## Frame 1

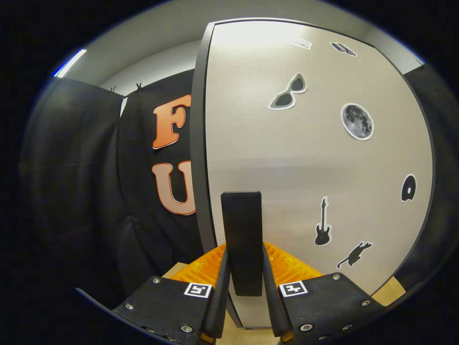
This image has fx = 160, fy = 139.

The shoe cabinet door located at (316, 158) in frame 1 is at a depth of 0.14 m.
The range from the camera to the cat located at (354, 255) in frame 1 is 0.13 m.
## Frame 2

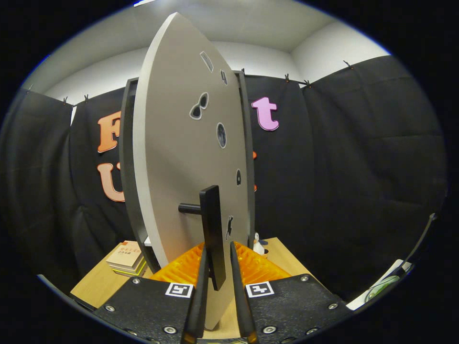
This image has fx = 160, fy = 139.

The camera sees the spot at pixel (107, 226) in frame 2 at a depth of 0.80 m.
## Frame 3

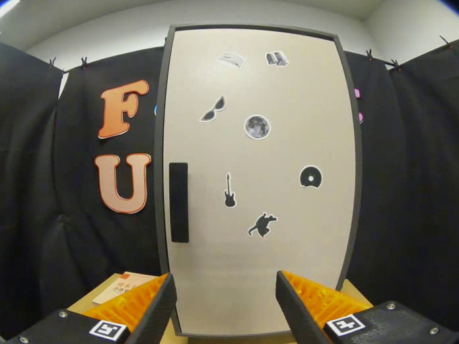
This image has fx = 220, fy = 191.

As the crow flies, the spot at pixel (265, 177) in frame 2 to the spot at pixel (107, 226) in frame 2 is 1.18 m.
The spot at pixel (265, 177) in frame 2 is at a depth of 0.95 m.
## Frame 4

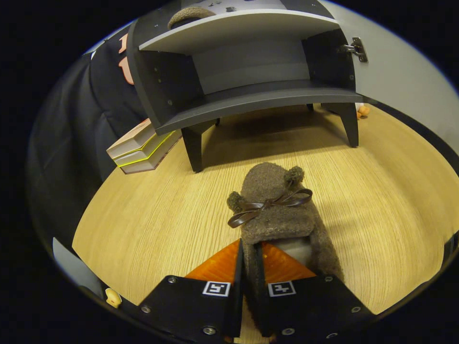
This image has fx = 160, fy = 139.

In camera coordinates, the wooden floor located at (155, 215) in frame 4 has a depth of 0.24 m.
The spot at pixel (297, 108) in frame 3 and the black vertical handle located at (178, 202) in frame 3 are 0.28 m apart.
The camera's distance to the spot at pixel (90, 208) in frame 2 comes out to 0.77 m.
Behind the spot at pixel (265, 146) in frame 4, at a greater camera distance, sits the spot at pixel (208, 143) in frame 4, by 0.09 m.
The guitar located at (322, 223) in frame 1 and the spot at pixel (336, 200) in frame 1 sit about 0.03 m from each other.
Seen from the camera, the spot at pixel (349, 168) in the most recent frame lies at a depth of 0.20 m.
